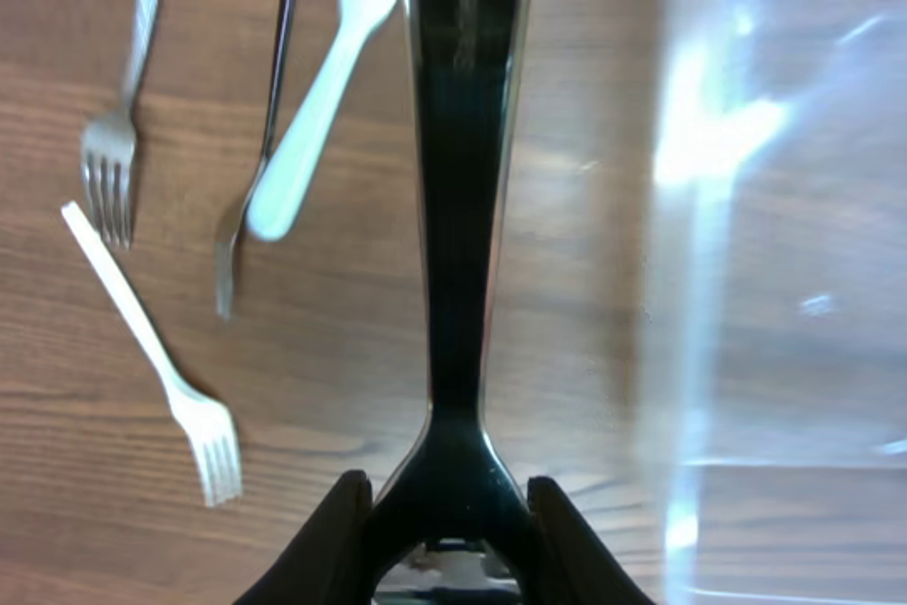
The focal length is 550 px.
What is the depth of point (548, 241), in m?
0.257
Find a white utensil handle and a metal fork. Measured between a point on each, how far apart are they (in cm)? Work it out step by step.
White utensil handle: at (108, 271), depth ≈ 27.5 cm
Metal fork: at (108, 140), depth ≈ 25.0 cm
Gap in the image plane ≈ 6.1 cm
Depth gap = 27.5 − 25.0 = 2.5 cm
Distance = √(gap in the image plane² + depth gap²) = √(6.1² + 2.5²) = 6.6 cm
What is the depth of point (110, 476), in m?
0.307
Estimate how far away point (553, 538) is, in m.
0.072
